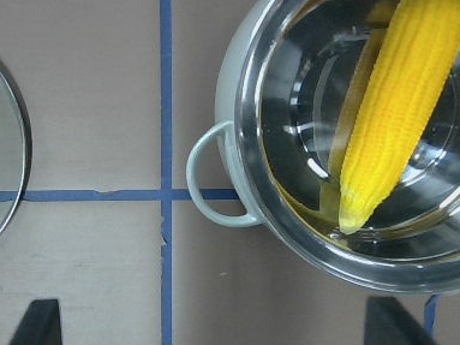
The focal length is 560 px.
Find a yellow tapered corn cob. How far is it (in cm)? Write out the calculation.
Position in the image: (428, 27)
Edge pixels: (364, 97), (428, 121)
Size in pixels = sqrt((428 - 364)^2 + (121 - 97)^2) = 68 px
True size ≈ 4.6 cm
Depth = focal length * true size / size in pixels = 560 * 4.6 / 68 = 37.9 cm
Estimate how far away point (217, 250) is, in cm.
50.5
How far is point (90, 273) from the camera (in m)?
0.509
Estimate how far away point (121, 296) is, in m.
0.512
